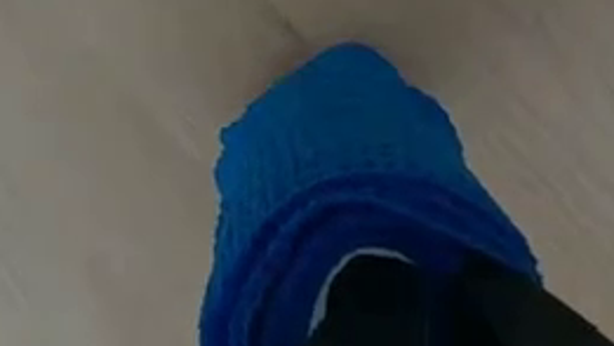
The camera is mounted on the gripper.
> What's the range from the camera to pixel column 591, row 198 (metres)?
approximately 0.185 m
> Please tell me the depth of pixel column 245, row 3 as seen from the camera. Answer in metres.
approximately 0.177 m
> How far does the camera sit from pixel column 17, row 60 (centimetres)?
approximately 19.1 cm
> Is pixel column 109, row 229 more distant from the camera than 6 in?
yes
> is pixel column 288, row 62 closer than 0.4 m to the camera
yes
